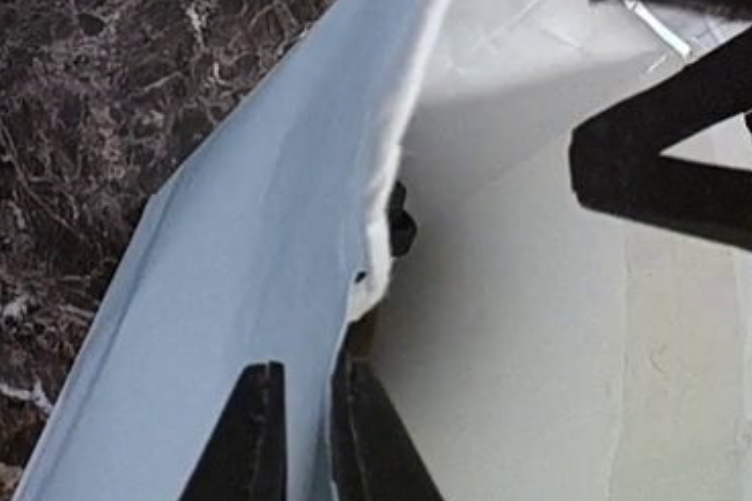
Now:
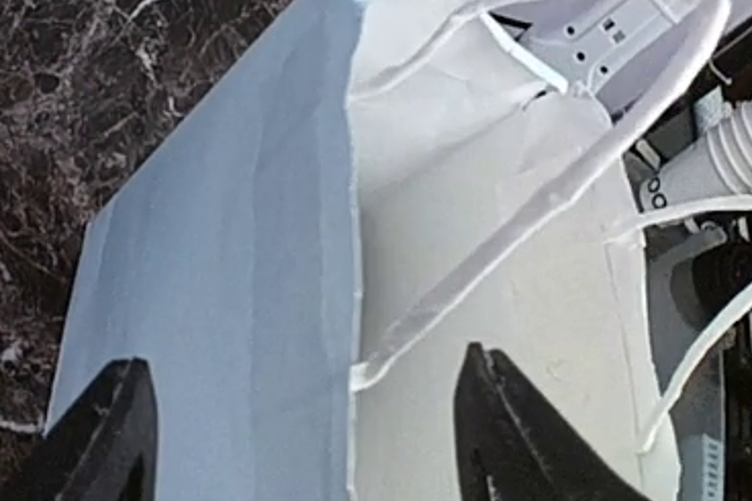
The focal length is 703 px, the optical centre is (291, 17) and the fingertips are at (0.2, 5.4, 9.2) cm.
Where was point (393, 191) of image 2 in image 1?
[478, 187]
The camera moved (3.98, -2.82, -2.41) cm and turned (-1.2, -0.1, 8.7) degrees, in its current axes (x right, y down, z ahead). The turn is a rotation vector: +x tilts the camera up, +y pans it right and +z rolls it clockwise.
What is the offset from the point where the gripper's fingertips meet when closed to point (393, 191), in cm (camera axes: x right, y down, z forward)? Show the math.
Same point in image 1: (478, 187)
Lens distortion: small
Without the rotation = (478, 187) rotated by (1.2, 0.1, -8.7) degrees = (501, 141)
Shift in x = 501 − 393 = 108 px
Pixels from centre = 501 − 291 = 210 px
Depth = (focal length × move right − pixels from centre × move ahead) ÷ shift = (703 × 3.98 − 210 × (-2.41)) ÷ 108 = (2797.94 − (-506.1)) ÷ 108 = 3304.04 ÷ 108 = 30.6 cm
Right of the camera ≈ 4.6 cm
Down from the camera ≈ 7.8 cm
Offset = (right, down, depth) − fingertips = (4.6, 7.8, 30.6) − (0.2, 5.4, 9.2) = (4.4, 2.4, 21.4) cm
Between the fingers? no
